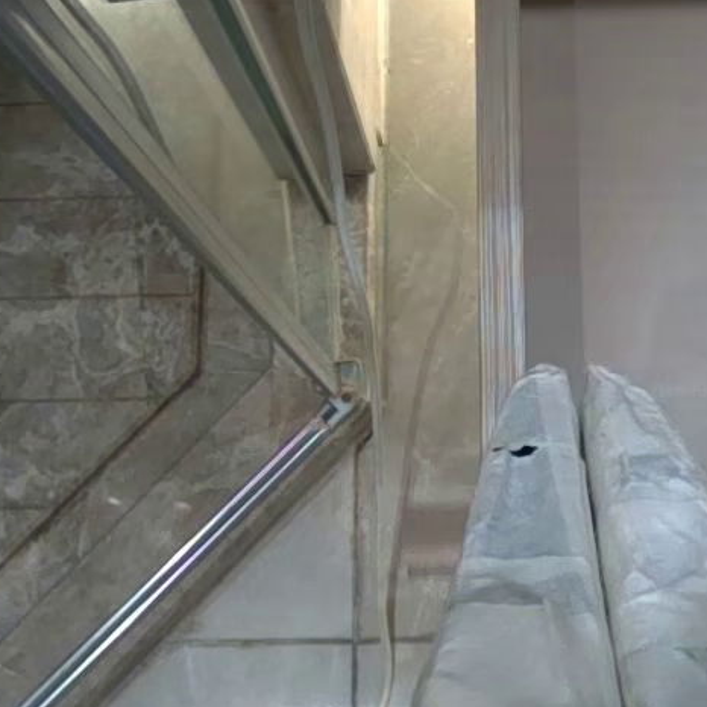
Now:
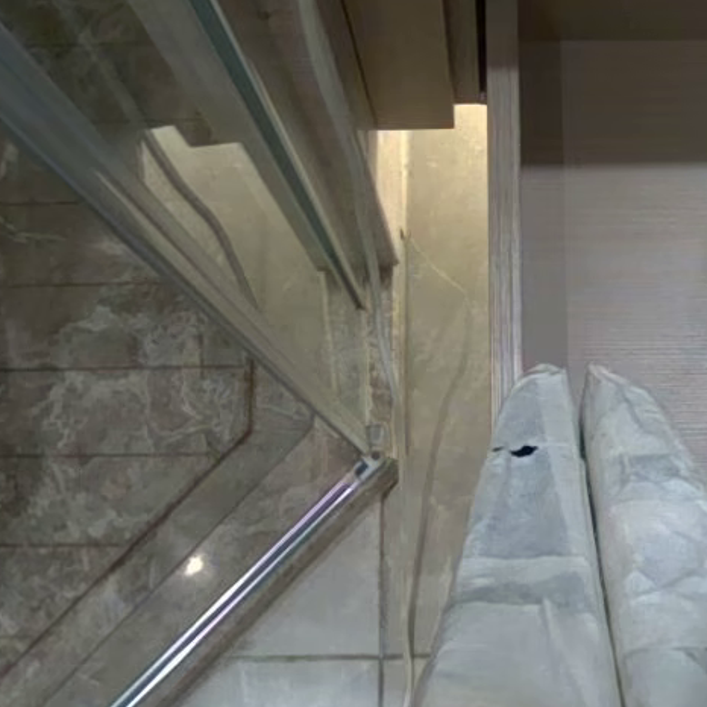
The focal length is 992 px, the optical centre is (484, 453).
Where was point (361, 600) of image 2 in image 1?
[332, 572]
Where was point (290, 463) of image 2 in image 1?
[244, 408]
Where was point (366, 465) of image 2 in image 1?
[335, 408]
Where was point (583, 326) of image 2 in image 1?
[599, 207]
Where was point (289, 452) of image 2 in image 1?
[243, 395]
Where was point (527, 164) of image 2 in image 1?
[526, 5]
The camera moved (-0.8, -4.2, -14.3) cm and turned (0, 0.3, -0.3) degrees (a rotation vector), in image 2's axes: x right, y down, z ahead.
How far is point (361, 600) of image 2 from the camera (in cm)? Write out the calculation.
In image 1: (332, 572)
Lens distortion: small
Without the rotation = (332, 572) rotated by (0, -0.3, 0.3) degrees = (326, 571)
Disparity in x = 326 - 361 = -35 px
Pixels from centre = 326 - 484 = -158 px
Depth = (focal length * move right - pixels from centre * move ahead) / disparity = (992 * (-0.8) - (-158) * (-14.3)) / (-35) = (-793.6 - 2259.4) / (-35) = -3053 / (-35) = 87.2 cm
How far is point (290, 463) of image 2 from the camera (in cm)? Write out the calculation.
In image 1: (244, 408)
Lens distortion: small
Without the rotation = (244, 408) rotated by (0, -0.3, 0.3) degrees = (239, 407)
Disparity in y = 407 - 463 = -56 px
Pixels from centre = 407 - 453 = -46 px
Depth = (focal length * move down - pixels from centre * move ahead) / disparity = (992 * (-4.2) - (-46) * (-14.3)) / (-56) = (-4166.4 - 657.8) / (-56) = -4824.2 / (-56) = 86.1 cm
